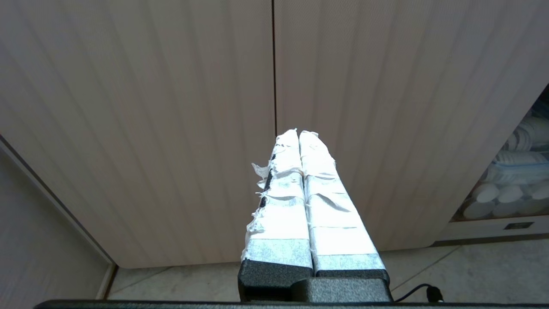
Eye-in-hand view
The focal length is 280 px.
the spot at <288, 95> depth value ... 39.9 cm.
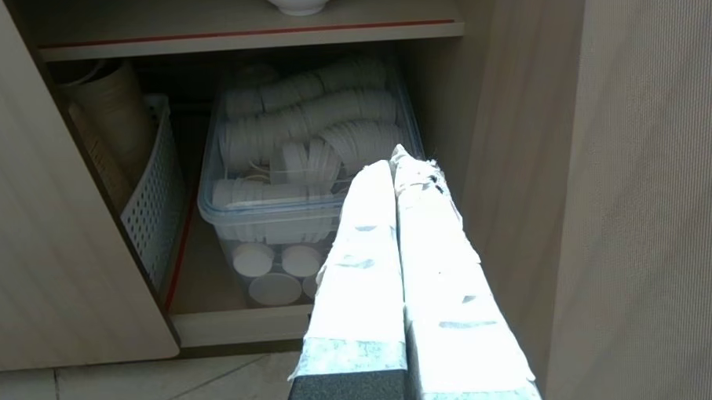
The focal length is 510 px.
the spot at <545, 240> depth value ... 40.4 cm.
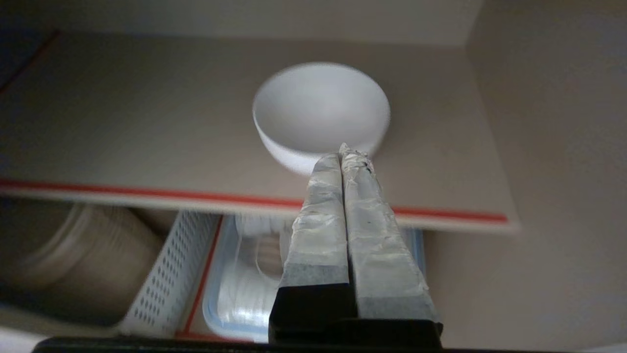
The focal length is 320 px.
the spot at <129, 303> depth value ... 44.8 cm.
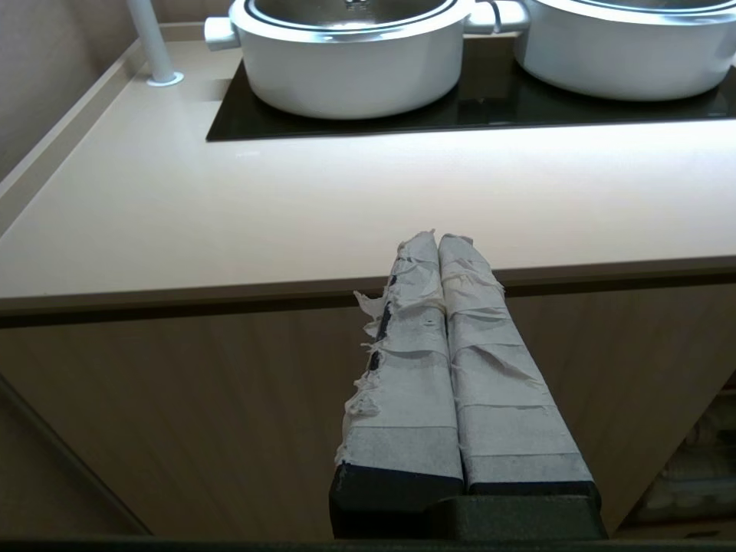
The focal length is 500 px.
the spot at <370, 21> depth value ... 79.7 cm.
